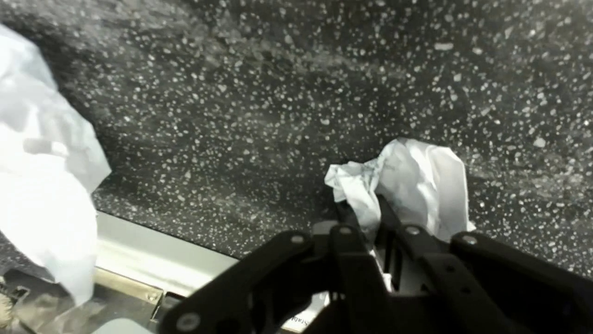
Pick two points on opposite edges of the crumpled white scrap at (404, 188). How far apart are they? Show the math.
Real size ~ 6.5 cm
Edge pixels: (328, 185), (467, 191)
Size in pixels = sqrt((467 - 328)**2 + (191 - 185)**2) = 139 px
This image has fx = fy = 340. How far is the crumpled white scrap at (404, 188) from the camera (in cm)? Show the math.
Distance from the camera = focal length * real size / size in pixels = 340 * 6.5 / 139 = 15.9 cm
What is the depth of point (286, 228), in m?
0.209
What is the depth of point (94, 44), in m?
0.157
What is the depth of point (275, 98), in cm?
15.9
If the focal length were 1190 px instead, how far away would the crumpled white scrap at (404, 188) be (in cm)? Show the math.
Distance from the camera = focal length * real size / size in pixels = 1190 * 6.5 / 139 = 55.6 cm
